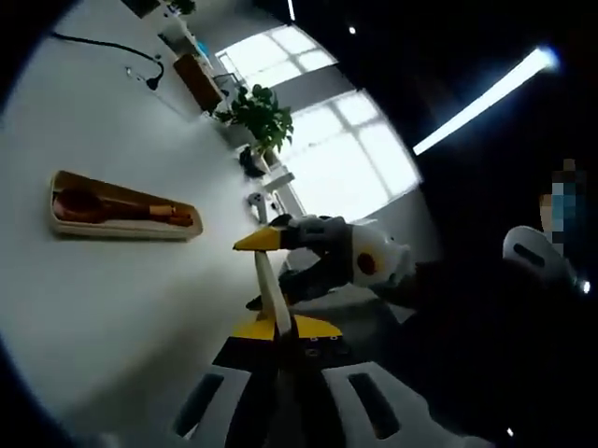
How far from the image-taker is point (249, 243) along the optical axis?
7.60 inches

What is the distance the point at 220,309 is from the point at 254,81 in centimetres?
374.6

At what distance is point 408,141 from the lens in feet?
8.34

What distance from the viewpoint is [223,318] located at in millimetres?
266

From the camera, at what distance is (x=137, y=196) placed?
18.1cm

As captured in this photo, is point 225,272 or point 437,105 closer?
point 225,272

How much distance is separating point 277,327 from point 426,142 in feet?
8.62

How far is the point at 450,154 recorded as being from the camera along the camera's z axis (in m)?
1.85

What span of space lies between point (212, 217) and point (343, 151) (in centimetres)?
264.8

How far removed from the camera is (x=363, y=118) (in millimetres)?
2586

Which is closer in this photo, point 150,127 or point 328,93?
point 150,127

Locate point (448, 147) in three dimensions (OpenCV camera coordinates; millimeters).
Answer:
(2057, -1046, 1835)

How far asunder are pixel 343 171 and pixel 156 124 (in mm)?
2644

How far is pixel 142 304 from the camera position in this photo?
0.14 m

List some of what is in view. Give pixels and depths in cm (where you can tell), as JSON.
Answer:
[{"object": "wooden spoon", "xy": [93, 206]}, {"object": "white table", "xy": [139, 317], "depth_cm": 13.3}]

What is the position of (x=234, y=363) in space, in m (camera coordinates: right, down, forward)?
(-0.023, 0.055, 0.062)

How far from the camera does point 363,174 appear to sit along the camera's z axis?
8.695 feet

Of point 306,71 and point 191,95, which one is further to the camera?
point 306,71
